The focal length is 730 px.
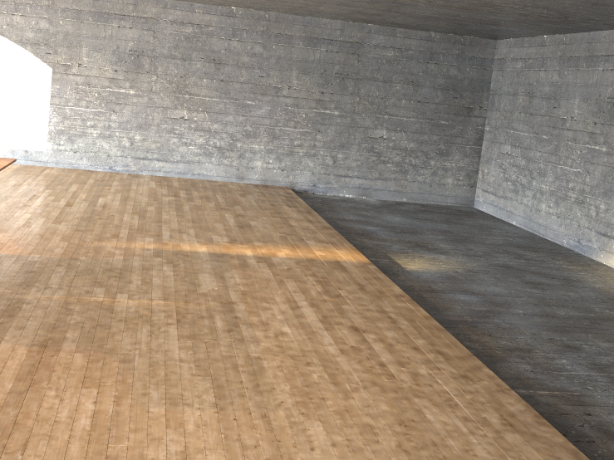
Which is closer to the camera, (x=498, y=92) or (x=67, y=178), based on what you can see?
(x=67, y=178)

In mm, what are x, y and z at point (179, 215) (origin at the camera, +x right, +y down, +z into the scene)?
(-1362, -156, 7822)

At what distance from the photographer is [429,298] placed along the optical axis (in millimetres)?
6048

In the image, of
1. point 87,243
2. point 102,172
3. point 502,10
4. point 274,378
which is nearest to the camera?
point 274,378

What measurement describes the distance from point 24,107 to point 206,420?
8.23 meters

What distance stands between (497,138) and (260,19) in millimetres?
3911

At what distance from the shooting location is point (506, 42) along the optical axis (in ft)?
35.4

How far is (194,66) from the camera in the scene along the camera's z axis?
10285 mm

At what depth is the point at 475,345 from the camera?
5.03 metres

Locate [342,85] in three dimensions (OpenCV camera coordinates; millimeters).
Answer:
(531, -2150, 10775)

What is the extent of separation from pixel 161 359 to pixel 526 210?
7.20 metres

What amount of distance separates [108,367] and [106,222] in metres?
3.55

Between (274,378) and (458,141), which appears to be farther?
(458,141)

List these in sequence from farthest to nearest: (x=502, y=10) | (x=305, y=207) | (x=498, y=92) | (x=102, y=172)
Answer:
(x=498, y=92)
(x=102, y=172)
(x=305, y=207)
(x=502, y=10)

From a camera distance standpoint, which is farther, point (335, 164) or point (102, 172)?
point (335, 164)

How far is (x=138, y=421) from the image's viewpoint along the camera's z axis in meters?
3.23

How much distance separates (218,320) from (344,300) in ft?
3.75

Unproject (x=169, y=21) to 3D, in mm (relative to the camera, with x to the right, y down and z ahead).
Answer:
(-1934, -2945, 10082)

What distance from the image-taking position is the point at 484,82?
11.2 metres

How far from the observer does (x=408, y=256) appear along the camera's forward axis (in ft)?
24.7

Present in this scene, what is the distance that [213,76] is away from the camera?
408 inches

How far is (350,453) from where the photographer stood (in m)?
3.20

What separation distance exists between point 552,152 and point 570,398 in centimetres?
572
